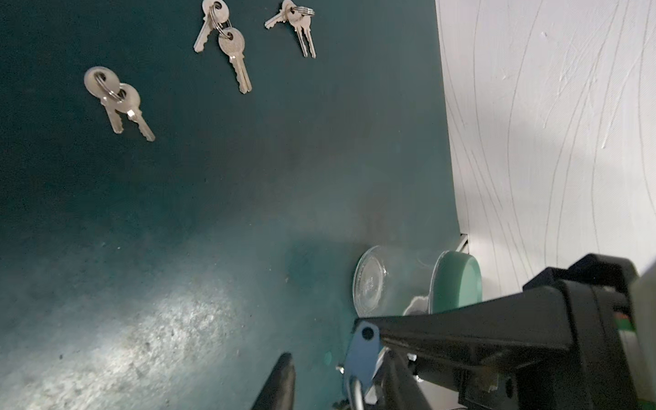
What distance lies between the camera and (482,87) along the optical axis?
1.852 feet

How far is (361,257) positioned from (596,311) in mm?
240

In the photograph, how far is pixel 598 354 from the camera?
0.330 ft

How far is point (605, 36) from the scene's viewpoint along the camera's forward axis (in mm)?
445

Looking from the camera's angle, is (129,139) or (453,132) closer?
(129,139)

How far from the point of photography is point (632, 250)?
19.43 inches

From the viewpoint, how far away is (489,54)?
1.783 feet

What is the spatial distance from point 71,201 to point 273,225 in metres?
0.126

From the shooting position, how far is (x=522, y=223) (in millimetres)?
585

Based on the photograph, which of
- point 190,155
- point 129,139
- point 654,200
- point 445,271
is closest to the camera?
point 129,139

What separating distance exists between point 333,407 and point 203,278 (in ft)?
0.633

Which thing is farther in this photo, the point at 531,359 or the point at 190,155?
the point at 190,155

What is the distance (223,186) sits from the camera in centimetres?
21.2

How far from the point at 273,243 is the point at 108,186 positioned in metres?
0.116

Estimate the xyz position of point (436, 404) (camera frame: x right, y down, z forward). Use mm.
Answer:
(84, 143, 238)

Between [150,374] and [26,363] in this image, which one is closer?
[26,363]

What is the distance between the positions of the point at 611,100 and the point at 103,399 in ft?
2.215

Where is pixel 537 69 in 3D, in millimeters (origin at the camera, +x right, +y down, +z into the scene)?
(358, -217, 506)

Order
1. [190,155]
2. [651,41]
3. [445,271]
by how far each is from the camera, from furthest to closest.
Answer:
[651,41]
[445,271]
[190,155]

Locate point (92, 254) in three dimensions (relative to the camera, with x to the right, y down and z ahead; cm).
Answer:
(-11.6, 2.3, 15.7)

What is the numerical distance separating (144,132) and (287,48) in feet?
0.450

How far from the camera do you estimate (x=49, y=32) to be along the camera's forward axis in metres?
0.144

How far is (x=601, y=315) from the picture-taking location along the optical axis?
10.6cm
